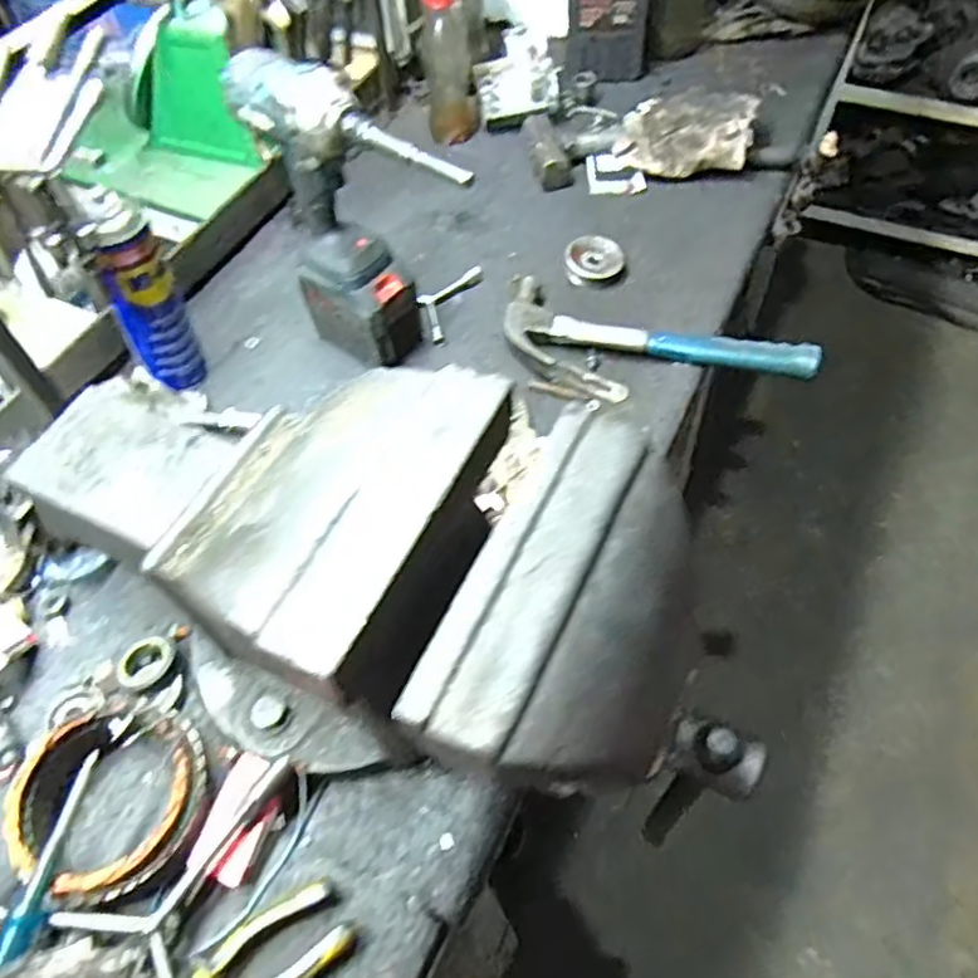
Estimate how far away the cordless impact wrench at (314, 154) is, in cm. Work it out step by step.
Opposite edges: (264, 48), (388, 367)
Physical span parallel to the image plane ~ 31.5 cm
Span in the image = sqrt((388 - 264)**2 + (367 - 48)**2) = 342 px
Focal length ~ 740 px
Depth = focal length * physical span / span in the image = 740 * 31.5 / 342 = 68.2 cm
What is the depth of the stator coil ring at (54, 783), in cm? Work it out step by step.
Opposite edges: (3, 806), (208, 806)
Physical span parallel to the image plane ~ 14.6 cm
Span in the image = 208 - 3 = 205 px
Depth = focal length * physical span / span in the image = 740 * 14.6 / 205 = 52.7 cm
